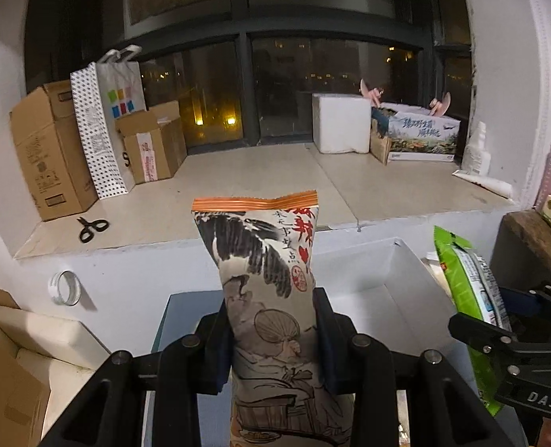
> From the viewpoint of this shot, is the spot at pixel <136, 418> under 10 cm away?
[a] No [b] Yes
[b]
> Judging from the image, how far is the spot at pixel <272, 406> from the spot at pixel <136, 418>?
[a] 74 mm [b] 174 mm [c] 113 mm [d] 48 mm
[d]
